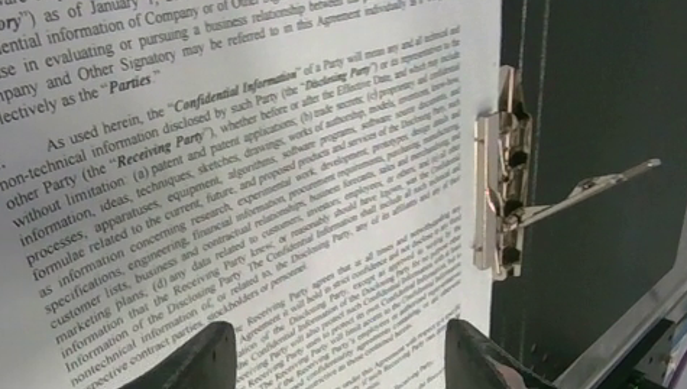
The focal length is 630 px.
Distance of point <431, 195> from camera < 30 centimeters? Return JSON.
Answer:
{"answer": true}
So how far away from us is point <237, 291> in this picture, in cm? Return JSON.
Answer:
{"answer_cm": 19}
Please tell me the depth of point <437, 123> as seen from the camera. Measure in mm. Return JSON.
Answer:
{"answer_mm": 233}
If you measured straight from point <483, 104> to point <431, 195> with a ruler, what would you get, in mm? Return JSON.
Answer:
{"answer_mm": 43}
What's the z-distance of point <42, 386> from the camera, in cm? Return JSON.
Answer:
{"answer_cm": 15}
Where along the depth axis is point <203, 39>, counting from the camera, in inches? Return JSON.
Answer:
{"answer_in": 6}
